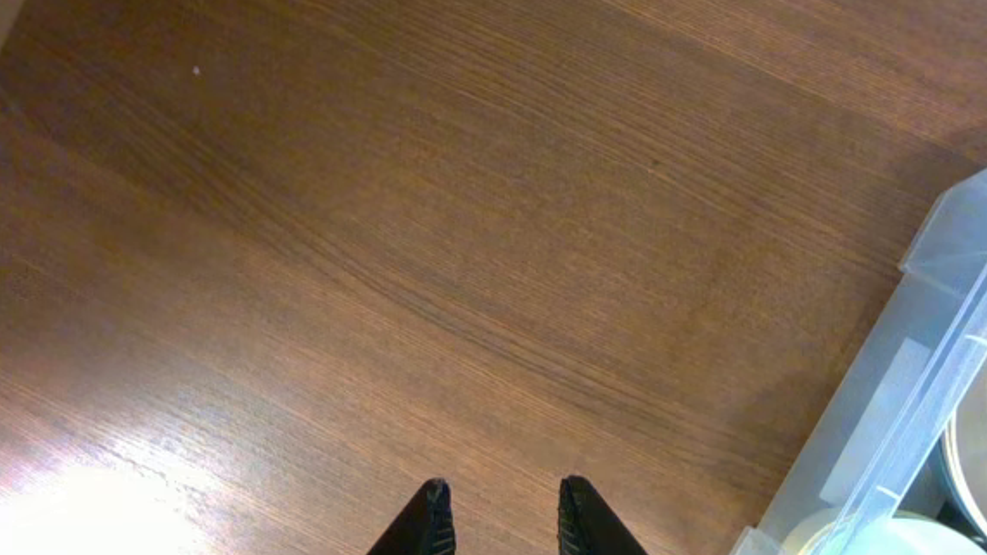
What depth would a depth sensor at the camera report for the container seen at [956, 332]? 26.8 cm
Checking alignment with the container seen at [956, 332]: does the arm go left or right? Right
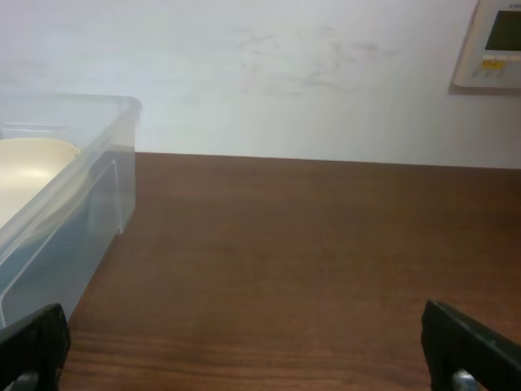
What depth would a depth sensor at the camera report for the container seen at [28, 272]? 22.0 cm
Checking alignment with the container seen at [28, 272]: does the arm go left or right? Left
